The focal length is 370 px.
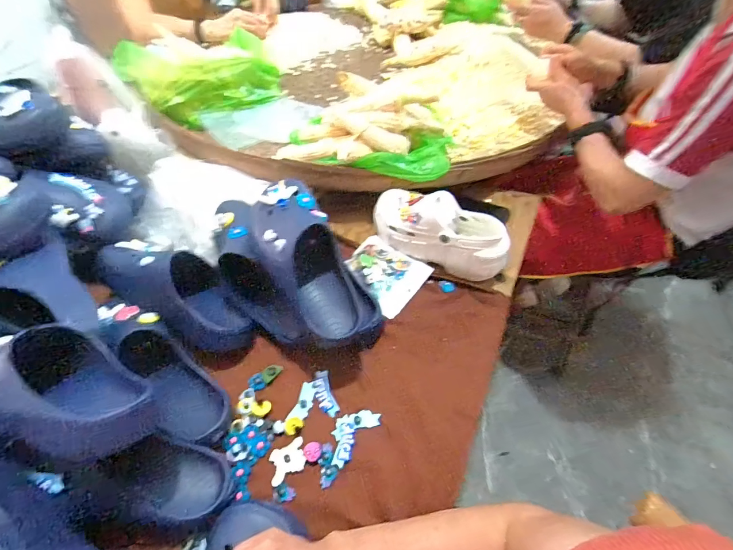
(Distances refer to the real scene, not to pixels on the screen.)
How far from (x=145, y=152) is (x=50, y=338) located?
492mm

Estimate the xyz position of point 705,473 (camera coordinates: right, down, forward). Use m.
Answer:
(0.962, 0.563, 1.059)

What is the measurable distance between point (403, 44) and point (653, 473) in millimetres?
1421

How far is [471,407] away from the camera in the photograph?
52.9 centimetres

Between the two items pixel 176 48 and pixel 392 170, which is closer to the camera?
pixel 392 170

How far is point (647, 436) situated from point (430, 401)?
95.1 centimetres

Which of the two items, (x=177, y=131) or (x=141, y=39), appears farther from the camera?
(x=141, y=39)

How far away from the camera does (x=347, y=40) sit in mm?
1179

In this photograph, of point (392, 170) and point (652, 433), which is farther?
point (652, 433)

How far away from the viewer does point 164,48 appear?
0.92m

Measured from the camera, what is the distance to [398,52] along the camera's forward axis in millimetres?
1131

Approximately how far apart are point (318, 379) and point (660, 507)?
1.289 ft

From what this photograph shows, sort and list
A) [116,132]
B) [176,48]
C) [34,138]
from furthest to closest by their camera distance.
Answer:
[176,48]
[116,132]
[34,138]

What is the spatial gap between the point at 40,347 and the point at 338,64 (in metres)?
1.04

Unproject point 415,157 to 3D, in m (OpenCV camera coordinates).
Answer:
(0.091, -0.216, 0.686)

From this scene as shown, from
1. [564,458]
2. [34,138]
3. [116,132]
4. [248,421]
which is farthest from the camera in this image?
[564,458]

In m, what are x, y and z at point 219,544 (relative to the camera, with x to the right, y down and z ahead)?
(-0.149, 0.274, 0.380)

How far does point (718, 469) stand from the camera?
102.6cm

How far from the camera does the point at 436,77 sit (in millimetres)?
1018

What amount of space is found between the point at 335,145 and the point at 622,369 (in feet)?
3.46

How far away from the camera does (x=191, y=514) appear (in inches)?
16.28

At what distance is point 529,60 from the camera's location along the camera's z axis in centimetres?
98.0

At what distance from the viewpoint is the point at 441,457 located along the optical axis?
46.9cm
